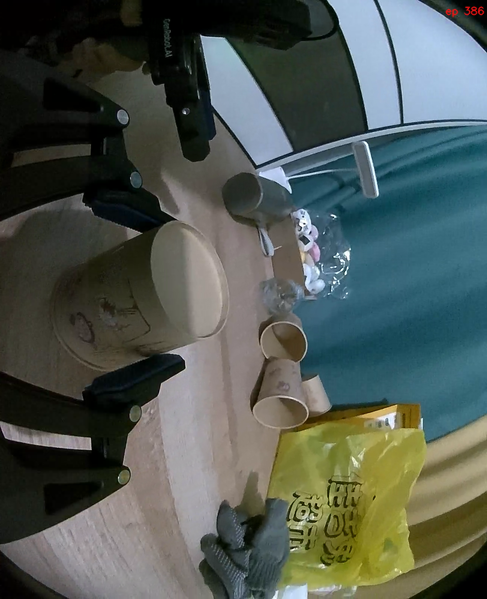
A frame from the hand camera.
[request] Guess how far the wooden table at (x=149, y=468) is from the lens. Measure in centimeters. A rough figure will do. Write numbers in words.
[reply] twelve centimetres
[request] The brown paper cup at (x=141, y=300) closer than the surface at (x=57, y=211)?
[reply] yes
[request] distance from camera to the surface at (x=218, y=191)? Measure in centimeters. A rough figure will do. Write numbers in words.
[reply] thirty-four centimetres
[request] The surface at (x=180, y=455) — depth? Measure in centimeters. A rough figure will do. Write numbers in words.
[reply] fifteen centimetres
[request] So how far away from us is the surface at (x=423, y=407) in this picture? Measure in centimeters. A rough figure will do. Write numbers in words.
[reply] thirty-five centimetres
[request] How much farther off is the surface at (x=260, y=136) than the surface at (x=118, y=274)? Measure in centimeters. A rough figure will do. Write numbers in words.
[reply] forty-three centimetres
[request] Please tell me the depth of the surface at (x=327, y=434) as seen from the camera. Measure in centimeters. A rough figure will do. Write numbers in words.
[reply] thirty-one centimetres
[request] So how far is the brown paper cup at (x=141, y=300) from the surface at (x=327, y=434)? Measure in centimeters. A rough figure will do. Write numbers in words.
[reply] thirty-seven centimetres
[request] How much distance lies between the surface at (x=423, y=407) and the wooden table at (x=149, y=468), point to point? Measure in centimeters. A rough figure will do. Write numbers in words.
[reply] fifty-four centimetres
